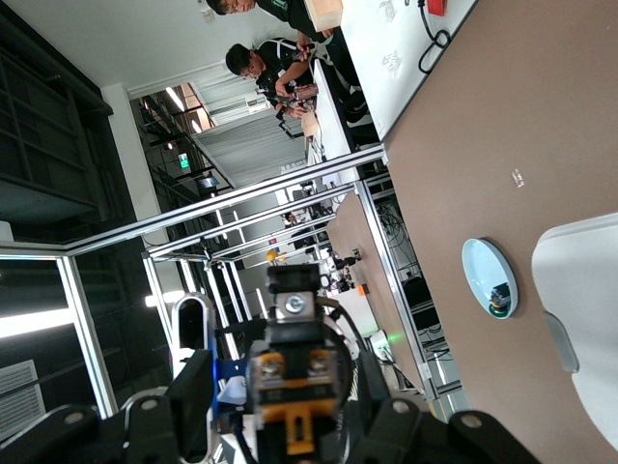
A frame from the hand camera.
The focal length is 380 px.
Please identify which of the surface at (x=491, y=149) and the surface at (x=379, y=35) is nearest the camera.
surface at (x=491, y=149)
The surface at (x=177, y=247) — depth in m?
1.918
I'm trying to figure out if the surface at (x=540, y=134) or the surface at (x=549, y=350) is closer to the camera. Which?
surface at (x=540, y=134)
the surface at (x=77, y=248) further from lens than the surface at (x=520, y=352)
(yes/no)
yes
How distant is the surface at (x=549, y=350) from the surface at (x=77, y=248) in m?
1.346
